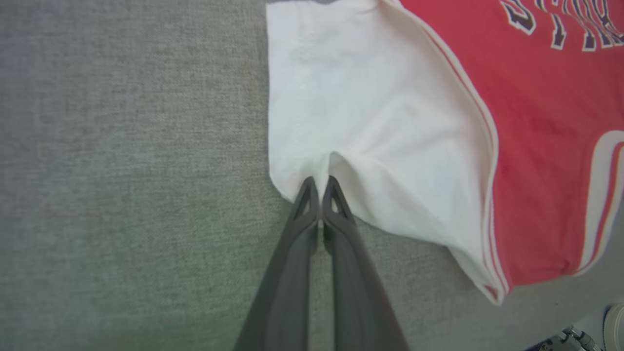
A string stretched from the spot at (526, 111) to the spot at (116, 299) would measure 228 millimeters.
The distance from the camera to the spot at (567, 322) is 143 millimeters.
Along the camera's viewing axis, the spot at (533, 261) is 130 millimeters out.
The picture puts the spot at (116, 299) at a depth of 84 millimeters.
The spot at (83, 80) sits 87 millimeters from the camera.
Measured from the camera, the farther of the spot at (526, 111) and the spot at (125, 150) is the spot at (526, 111).
